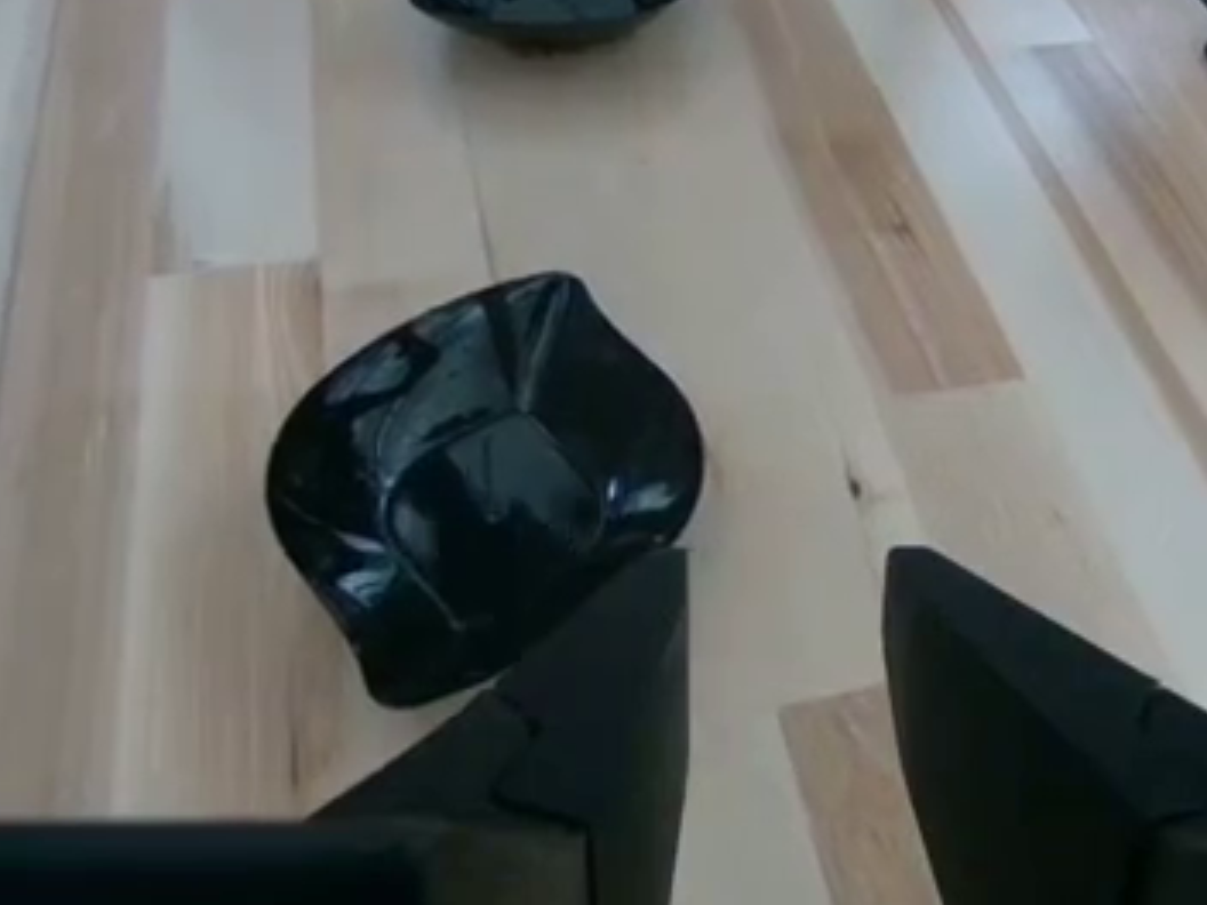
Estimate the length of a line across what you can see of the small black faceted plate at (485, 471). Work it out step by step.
Physical size ~ 8.7 cm
Opposite edges: (313, 588), (650, 364)
Apparent size = sqrt((650 - 313)**2 + (588 - 364)**2) = 405 px
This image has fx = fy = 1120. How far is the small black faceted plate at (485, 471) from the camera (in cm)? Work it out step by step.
Distance from the camera = focal length * physical size / apparent size = 1120 * 8.7 / 405 = 24.1 cm
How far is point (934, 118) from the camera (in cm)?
35.7
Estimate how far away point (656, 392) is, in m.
0.250
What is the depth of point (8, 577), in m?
0.237
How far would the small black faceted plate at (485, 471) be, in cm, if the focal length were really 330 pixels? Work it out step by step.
Distance from the camera = focal length * physical size / apparent size = 330 * 8.7 / 405 = 7.1 cm
